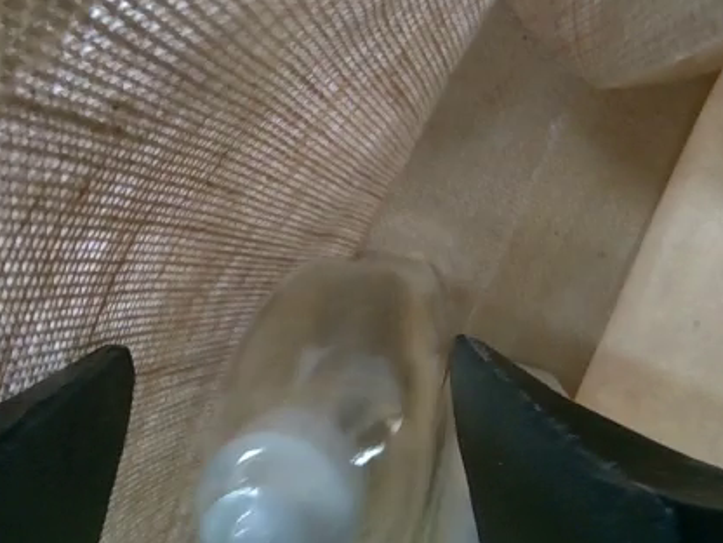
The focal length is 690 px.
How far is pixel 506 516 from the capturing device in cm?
11.3

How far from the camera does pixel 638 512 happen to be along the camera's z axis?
68 millimetres

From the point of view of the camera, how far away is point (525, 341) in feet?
0.922

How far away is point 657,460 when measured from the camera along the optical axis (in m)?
0.086

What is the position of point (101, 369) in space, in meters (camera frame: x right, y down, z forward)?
(-0.049, 0.019, 0.127)

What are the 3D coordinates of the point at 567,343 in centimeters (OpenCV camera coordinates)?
(8.1, 2.9, 27.8)

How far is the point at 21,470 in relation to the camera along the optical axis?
92 millimetres

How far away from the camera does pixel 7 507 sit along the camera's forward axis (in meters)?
0.087

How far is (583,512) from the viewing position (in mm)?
81

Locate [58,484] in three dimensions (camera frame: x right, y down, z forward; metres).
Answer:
(-0.048, 0.034, 0.105)

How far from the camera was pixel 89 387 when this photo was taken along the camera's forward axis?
0.392 ft

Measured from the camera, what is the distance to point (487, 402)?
0.125 meters
